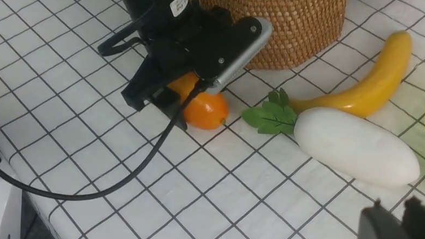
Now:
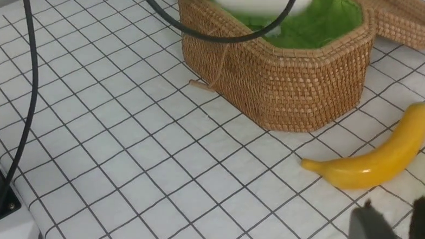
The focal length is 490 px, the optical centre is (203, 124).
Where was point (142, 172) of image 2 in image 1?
[123, 119]
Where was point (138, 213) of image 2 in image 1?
[121, 160]
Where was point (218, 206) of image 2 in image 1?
[202, 148]
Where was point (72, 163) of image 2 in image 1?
[50, 115]
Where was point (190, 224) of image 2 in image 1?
[174, 168]
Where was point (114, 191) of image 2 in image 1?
[95, 140]
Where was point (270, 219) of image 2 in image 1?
[254, 157]
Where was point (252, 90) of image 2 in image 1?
hidden
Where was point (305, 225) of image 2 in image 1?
[289, 161]
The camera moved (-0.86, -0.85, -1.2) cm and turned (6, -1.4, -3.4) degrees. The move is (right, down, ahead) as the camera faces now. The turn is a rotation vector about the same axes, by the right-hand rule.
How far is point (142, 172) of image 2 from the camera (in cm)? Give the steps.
Same point in image 1: (123, 119)
Lens distortion: small
Without the rotation = (123, 119) rotated by (-6, 1.4, 3.4) degrees = (134, 166)
Parallax in x = 134 - 142 = -8 px, too small to triangulate
Depth ≈ 60.8 cm
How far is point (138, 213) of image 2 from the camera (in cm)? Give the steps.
Same point in image 1: (121, 160)
Lens distortion: small
Without the rotation = (121, 160) rotated by (-6, 1.4, 3.4) degrees = (129, 207)
Parallax in x = 129 - 138 = -9 px, too small to triangulate
Depth ≈ 56.5 cm
